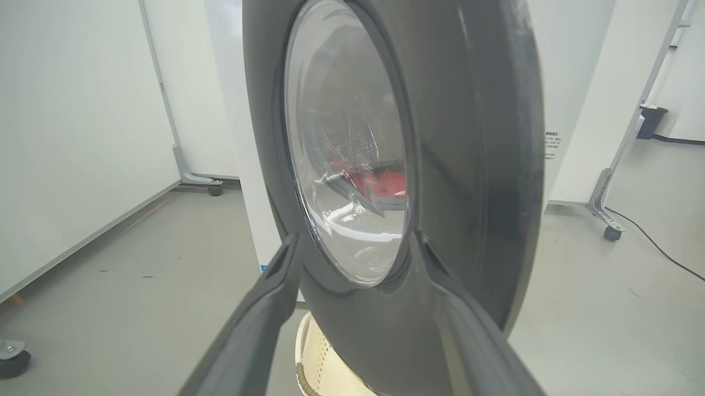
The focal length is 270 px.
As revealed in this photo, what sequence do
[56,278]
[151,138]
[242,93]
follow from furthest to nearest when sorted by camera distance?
[151,138]
[56,278]
[242,93]

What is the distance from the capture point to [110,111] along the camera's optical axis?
32.53 inches

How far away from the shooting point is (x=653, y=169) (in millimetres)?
1545

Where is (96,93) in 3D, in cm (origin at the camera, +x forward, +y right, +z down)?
(77.5, -77.7, -35.5)

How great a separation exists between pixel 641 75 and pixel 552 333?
834 millimetres

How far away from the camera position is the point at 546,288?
719 mm

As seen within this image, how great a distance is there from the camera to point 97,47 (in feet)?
2.457

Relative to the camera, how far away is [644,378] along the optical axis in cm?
49.3

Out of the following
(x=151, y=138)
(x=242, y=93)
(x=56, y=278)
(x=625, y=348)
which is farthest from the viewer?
(x=151, y=138)

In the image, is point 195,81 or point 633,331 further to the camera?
point 195,81

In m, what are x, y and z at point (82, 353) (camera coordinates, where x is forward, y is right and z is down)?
(0.550, -0.590, 0.313)

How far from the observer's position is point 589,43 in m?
0.356

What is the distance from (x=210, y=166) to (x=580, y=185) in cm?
148.3

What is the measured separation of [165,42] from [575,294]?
59.15 inches

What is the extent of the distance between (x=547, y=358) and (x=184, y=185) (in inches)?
55.75

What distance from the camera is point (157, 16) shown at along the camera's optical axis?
86.8 centimetres

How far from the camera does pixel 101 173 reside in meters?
0.828

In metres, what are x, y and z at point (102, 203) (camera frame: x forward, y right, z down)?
(0.846, -0.814, -0.023)

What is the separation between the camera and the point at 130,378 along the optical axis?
511 mm

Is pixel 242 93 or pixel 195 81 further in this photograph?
pixel 195 81

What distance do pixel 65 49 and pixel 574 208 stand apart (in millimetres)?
1826

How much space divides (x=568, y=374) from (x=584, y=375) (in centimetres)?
3.0

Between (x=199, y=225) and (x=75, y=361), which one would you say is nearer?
(x=75, y=361)
